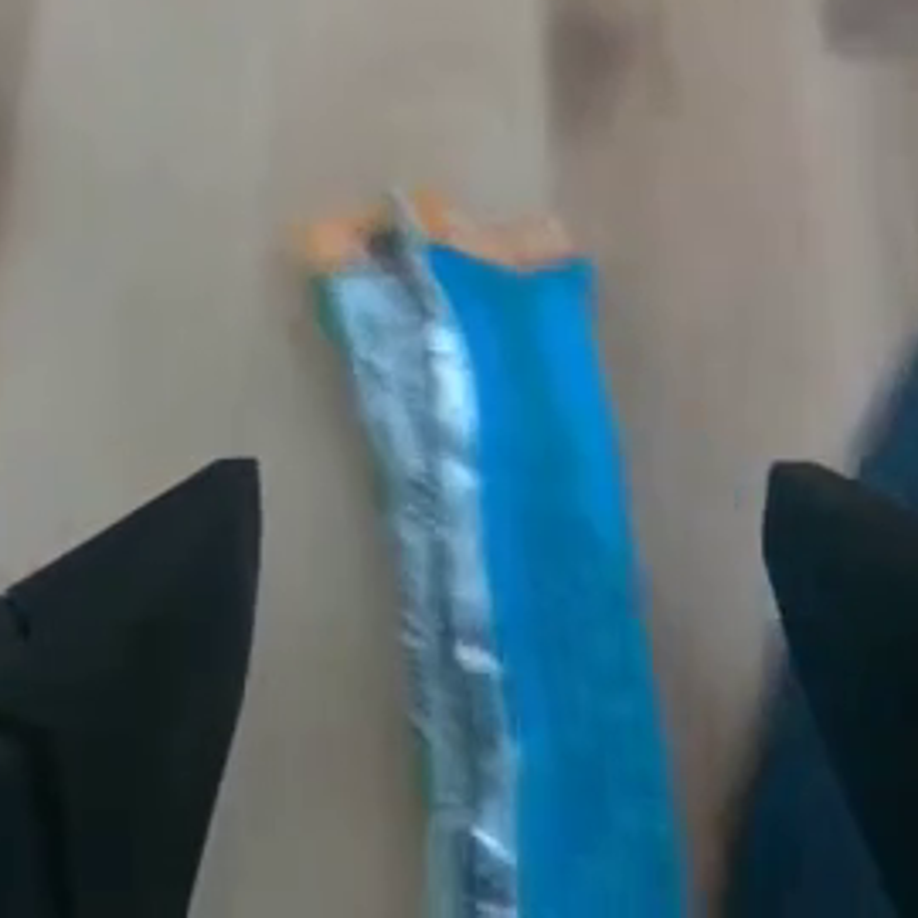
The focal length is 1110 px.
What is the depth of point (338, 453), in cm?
16.2
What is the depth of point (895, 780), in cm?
8.3
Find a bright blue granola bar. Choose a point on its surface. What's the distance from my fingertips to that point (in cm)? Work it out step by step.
Where the fingertips would meet: pixel (521, 503), depth ≈ 10.9 cm
Bright blue granola bar: pixel (504, 542), depth ≈ 13.7 cm
Ahead = object depth − fingertip depth = 13.7 − 10.9 = 2.8 cm
Right of the fingertips ≈ 0.1 cm
Down from the fingertips ≈ 1.0 cm
Distance = √(ahead² + right² + down²) = √(2.8² + 0.1² + 1.0²) = 3.0 cm
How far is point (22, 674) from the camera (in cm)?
6.4
